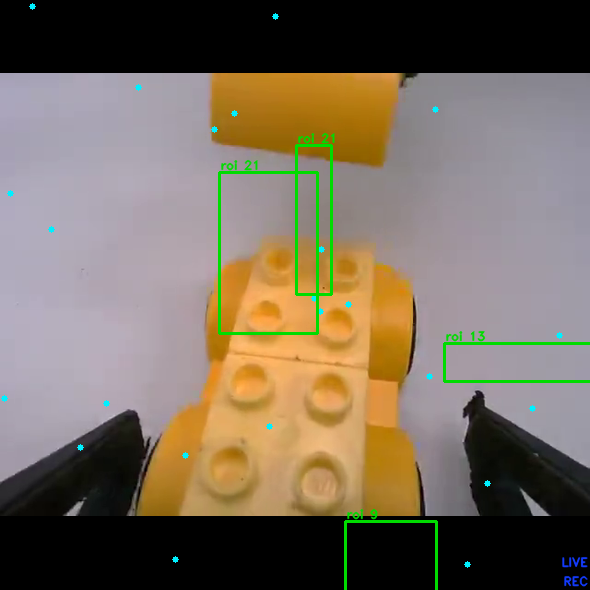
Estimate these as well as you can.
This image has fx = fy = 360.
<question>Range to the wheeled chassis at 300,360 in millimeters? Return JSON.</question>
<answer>{"answer_mm": 80}</answer>
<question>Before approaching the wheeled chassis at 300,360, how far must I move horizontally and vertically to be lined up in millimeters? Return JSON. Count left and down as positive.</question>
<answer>{"left_mm": 1, "down_mm": -25}</answer>
